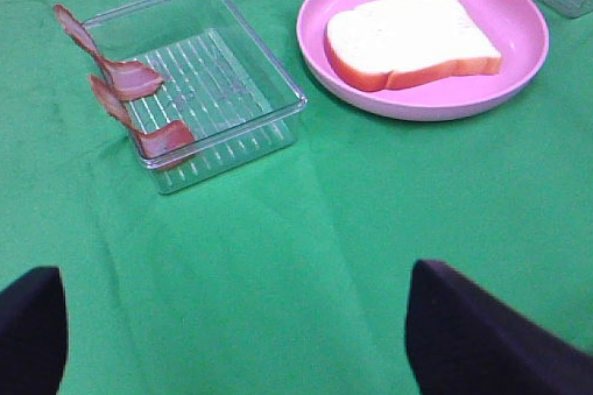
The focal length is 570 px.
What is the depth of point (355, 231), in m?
0.411
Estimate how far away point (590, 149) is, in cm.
44.2
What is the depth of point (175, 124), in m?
0.488
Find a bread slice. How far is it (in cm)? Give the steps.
Location: (414, 39)
Edge pixels: (327, 52), (479, 27)
Span in pixels = √((479 - 327)² + (52 - 27)²) = 154 px
Actual span ≈ 13.1 cm
Depth = focal length × actual span / span in pixels = 570 × 13.1 / 154 = 48.5 cm
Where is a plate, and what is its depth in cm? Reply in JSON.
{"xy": [501, 9], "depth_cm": 53.0}
